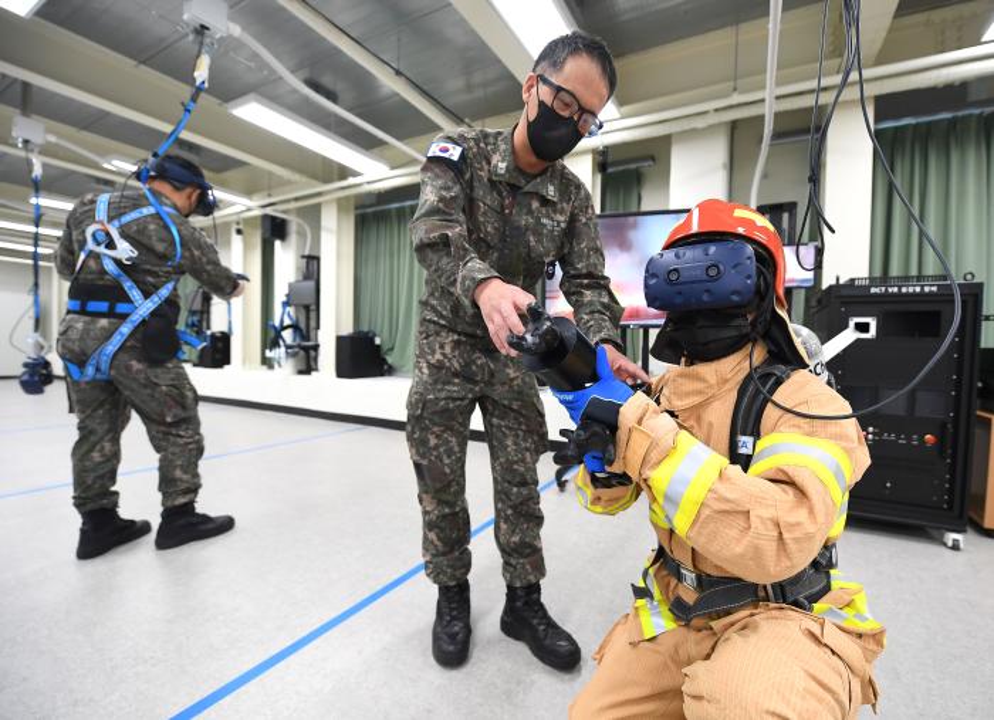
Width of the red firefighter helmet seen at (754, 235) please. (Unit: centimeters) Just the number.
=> 20.0
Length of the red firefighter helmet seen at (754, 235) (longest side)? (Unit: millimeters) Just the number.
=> 331
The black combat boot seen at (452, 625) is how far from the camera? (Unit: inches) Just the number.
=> 52.9
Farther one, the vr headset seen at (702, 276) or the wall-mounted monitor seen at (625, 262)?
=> wall-mounted monitor
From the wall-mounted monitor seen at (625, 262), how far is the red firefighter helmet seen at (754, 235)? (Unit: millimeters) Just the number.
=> 2137
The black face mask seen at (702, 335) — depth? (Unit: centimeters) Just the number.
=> 92.7
